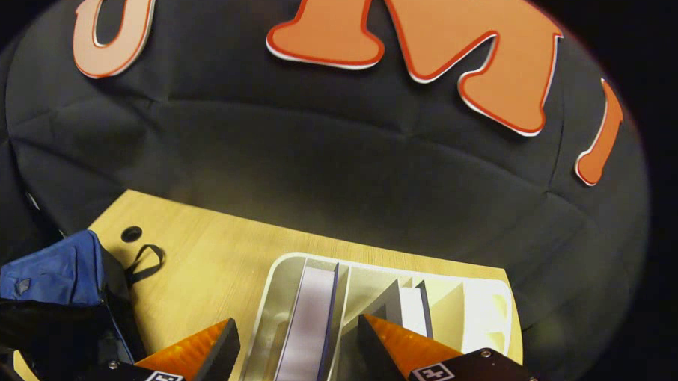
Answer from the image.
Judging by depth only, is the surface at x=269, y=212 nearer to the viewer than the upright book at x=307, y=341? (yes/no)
no
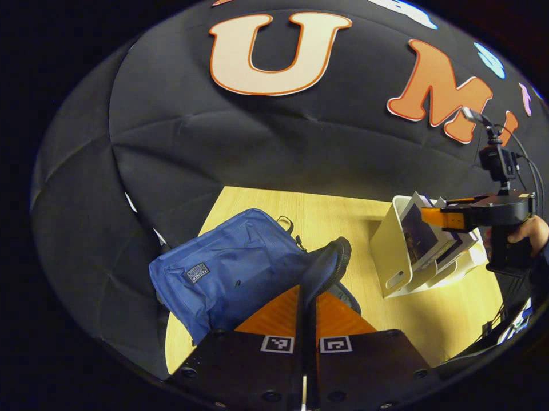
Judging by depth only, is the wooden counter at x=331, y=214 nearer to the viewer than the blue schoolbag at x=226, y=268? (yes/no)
no
